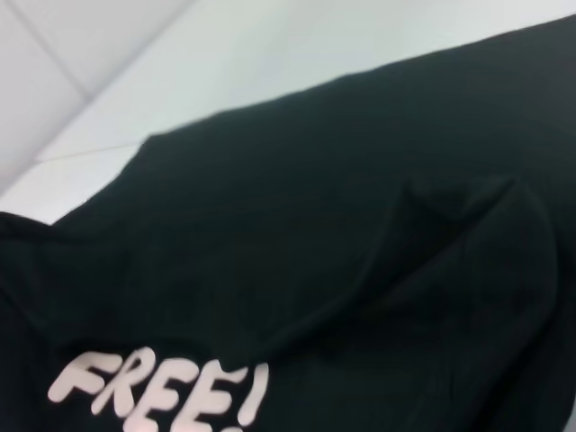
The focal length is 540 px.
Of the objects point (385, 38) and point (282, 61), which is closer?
point (385, 38)

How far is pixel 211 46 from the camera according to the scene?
2.932ft

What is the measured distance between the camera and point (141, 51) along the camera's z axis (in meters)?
1.111

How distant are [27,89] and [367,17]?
2.041ft

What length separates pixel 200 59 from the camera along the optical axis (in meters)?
0.869

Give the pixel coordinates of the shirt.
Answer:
(342, 199)

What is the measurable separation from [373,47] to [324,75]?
0.059 meters

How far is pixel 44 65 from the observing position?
97.1cm

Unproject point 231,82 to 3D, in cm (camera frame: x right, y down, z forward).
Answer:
(-8.2, -17.9, 72.3)

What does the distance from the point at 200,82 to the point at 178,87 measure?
0.045m

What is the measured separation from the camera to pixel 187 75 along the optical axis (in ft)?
2.757

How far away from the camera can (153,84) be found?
898 mm

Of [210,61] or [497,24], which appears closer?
[497,24]

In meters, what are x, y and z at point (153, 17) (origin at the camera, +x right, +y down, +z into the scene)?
(-0.290, -0.415, 1.141)

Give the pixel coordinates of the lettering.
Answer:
[163,388]

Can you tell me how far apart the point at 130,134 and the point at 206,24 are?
34.7 centimetres

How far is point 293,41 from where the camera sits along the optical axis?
71.7cm

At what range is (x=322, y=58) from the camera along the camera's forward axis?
0.629 m

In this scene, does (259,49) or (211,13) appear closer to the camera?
(259,49)
